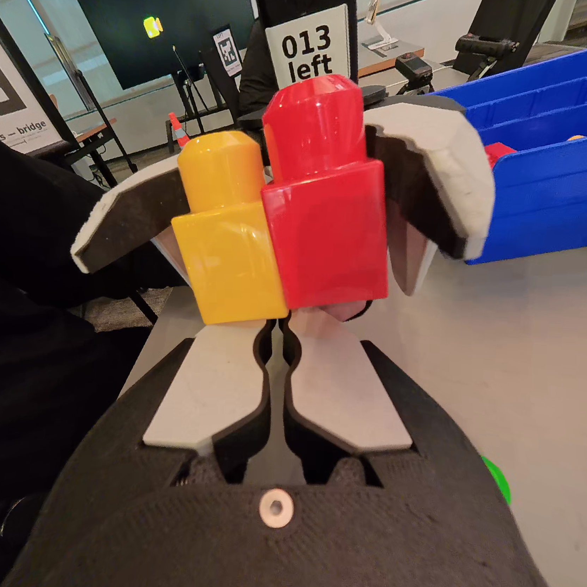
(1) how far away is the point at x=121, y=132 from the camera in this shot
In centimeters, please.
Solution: approximately 435.2 centimeters
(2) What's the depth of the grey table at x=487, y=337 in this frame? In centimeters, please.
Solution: approximately 21.9 centimeters
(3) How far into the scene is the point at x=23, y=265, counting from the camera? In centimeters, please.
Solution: approximately 27.0 centimeters
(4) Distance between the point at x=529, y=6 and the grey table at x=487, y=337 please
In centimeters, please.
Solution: approximately 120.5 centimeters
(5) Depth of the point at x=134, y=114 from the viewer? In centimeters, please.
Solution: approximately 421.9 centimeters
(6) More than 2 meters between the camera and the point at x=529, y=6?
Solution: nope
